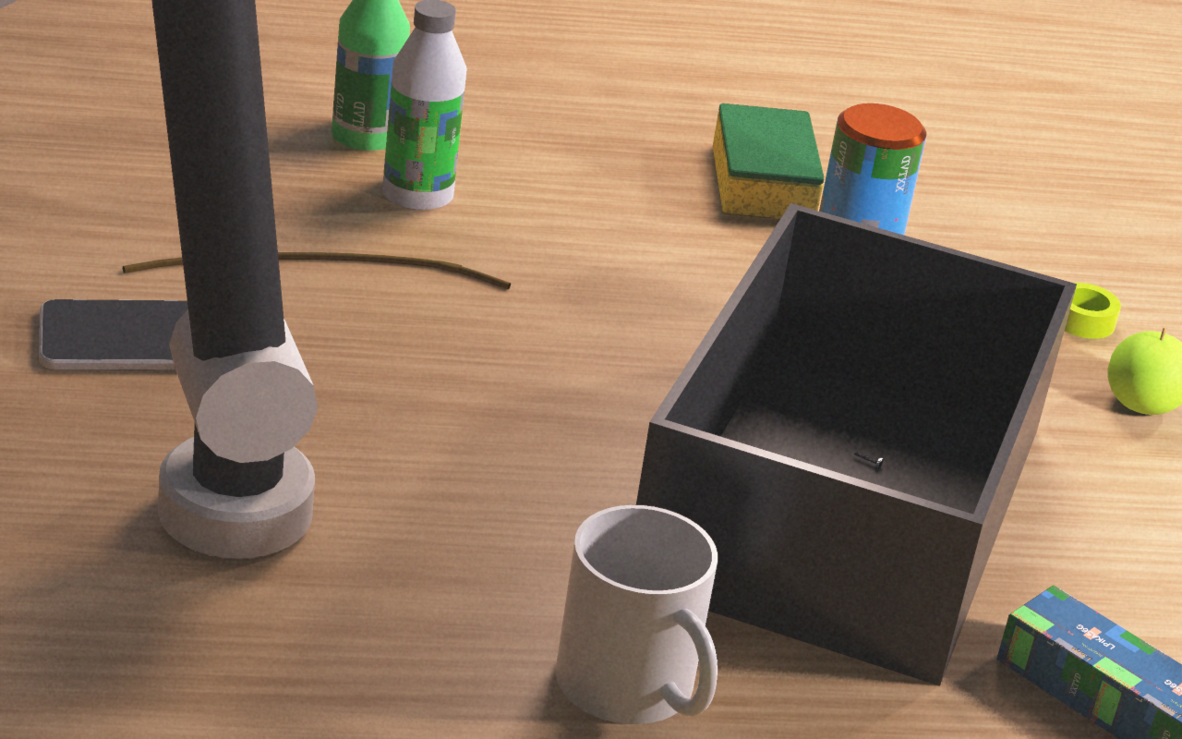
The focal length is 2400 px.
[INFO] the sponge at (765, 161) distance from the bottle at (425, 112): 1ft
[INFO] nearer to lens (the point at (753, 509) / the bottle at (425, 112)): the point at (753, 509)
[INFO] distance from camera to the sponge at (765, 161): 6ft
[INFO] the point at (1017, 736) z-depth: 5ft
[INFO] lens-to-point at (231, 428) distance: 5ft
